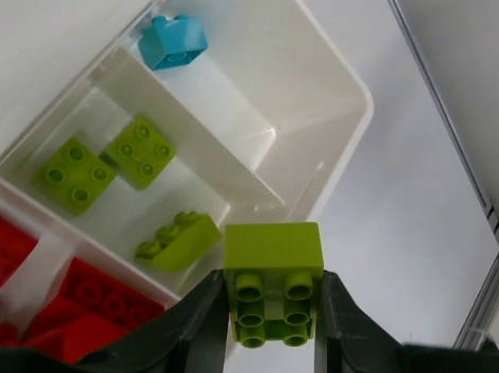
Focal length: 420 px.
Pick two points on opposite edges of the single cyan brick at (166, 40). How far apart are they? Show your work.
True span ≈ 4.4 cm
Opposite edges: (138, 48), (203, 32)
Span in the image = √((203 − 138)² + (48 − 32)²) = 67 px
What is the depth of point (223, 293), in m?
0.122
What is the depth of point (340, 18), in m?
0.388
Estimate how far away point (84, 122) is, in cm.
24.9
